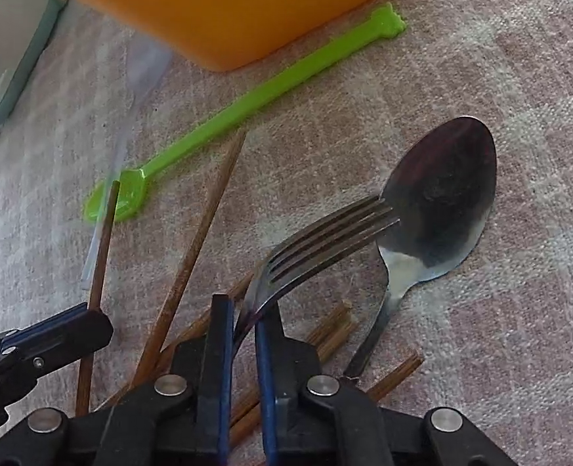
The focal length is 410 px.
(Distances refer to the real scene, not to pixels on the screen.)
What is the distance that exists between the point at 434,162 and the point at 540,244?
43 mm

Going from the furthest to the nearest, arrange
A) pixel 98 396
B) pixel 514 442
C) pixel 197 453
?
1. pixel 98 396
2. pixel 514 442
3. pixel 197 453

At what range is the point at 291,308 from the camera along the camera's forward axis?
0.14 m

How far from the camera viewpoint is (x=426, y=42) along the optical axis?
0.13 m

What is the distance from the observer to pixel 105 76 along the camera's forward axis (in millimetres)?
224

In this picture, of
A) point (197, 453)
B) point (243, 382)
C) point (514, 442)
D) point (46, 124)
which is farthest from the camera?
point (46, 124)

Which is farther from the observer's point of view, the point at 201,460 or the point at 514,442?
the point at 514,442

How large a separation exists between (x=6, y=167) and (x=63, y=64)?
0.343 feet

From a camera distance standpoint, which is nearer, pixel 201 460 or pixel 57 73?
pixel 201 460

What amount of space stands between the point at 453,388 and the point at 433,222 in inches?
2.04

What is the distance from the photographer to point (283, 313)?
143 millimetres

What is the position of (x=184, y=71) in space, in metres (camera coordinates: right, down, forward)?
(-0.051, -0.082, 0.189)

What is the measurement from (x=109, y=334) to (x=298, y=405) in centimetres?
12.2

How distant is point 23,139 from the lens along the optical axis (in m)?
0.27

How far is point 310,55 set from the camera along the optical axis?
0.15 metres

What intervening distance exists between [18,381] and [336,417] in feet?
0.44

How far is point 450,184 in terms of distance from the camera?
117 millimetres

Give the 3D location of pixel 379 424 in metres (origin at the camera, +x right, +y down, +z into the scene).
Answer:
(0.019, 0.037, 0.070)

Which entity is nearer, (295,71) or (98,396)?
(295,71)

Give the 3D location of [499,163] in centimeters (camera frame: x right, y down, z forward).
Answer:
(6.9, -2.1, 11.5)

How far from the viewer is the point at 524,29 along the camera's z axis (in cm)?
11.3

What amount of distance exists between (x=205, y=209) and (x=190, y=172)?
2.1 centimetres

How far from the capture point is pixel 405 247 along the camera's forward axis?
0.403 ft
